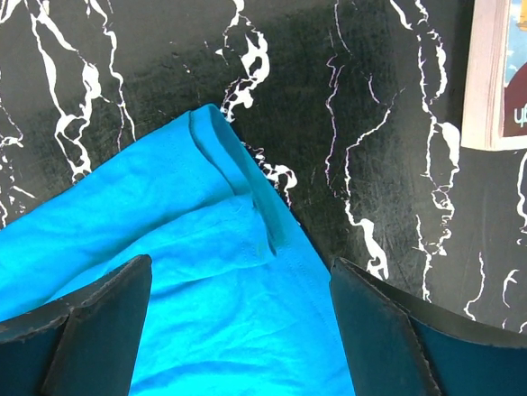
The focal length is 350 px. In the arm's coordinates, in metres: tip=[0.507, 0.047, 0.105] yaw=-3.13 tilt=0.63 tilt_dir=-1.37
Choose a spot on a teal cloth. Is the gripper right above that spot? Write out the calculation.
Teal cloth: at (241, 354)
Where the gripper would land: (257, 219)
Gap right in the picture ≈ -0.013 m
Gap up in the picture ≈ -0.109 m
Picture right, in the arm's axes = (cos(yaw), sin(yaw)) = (cos(-3.13), sin(-3.13)) = (-1.000, -0.012)
Picture up, in the arm's axes = (-sin(yaw), cos(yaw)) = (0.012, -1.000)
Move = gap right * picture right + gap up * picture up = -0.013 * (-1.000, -0.012) + (-0.109) * (0.012, -1.000) = (0.012, 0.109) m
New position = tip + move = (0.507, 0.047) + (0.012, 0.109) = (0.519, 0.156) m
Length of the move = sqrt(0.012^2 + 0.109^2) = 0.110 m
Lined up (within 0.02 m)? 0.110 >= 0.02, so no
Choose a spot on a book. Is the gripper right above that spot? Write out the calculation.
Book: at (495, 87)
Where the gripper would land: (257, 219)
Gap right in the picture ≈ 0.122 m
Gap up in the picture ≈ 0.075 m
Picture right, in the arm's axes = (cos(yaw), sin(yaw)) = (cos(-3.13), sin(-3.13)) = (-1.000, -0.012)
Picture up, in the arm's axes = (-sin(yaw), cos(yaw)) = (0.012, -1.000)
Move = gap right * picture right + gap up * picture up = 0.122 * (-1.000, -0.012) + 0.075 * (0.012, -1.000) = (-0.121, -0.076) m
New position = tip + move = (0.507, 0.047) + (-0.121, -0.076) = (0.386, -0.029) m
Length of the move = sqrt((-0.121)^2 + (-0.076)^2) = 0.143 m
Lined up (within 0.02 m)? 0.143 >= 0.02, so no
